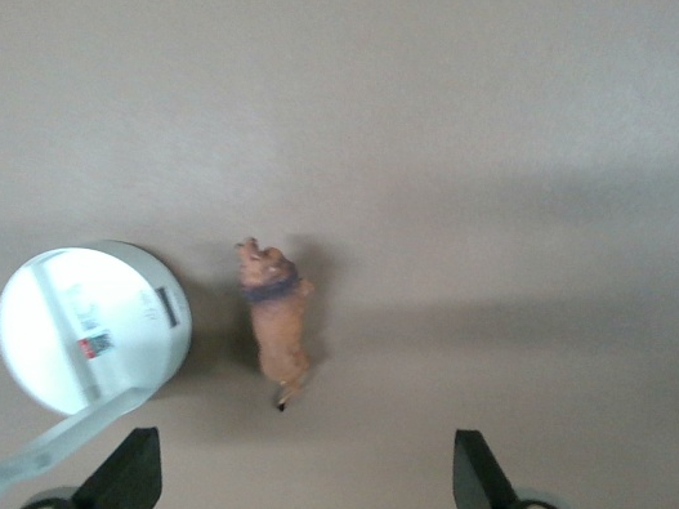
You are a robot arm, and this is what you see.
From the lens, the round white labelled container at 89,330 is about 31.4 cm away.
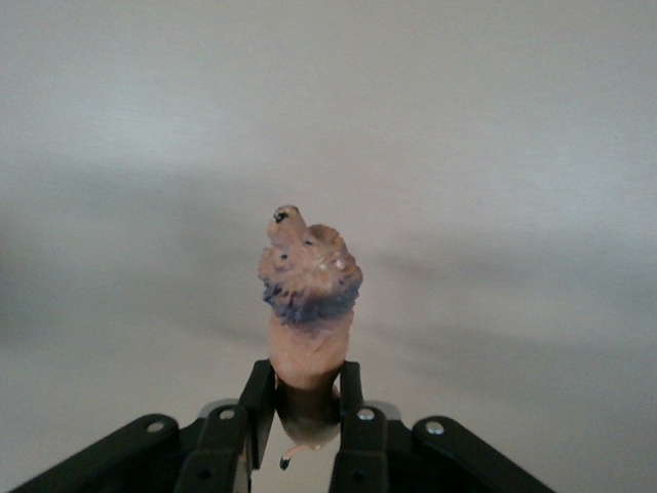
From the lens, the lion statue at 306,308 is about 11.4 cm away.
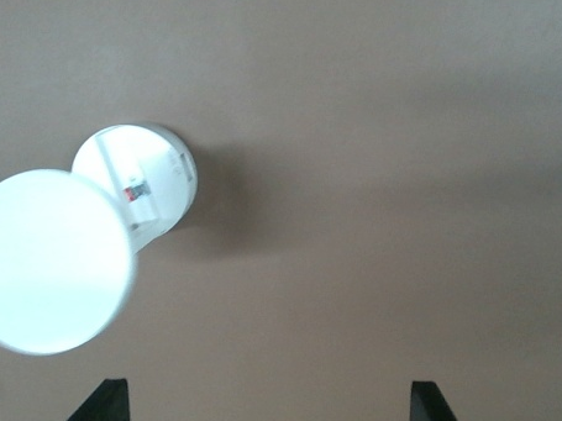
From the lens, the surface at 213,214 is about 52.3 cm away.
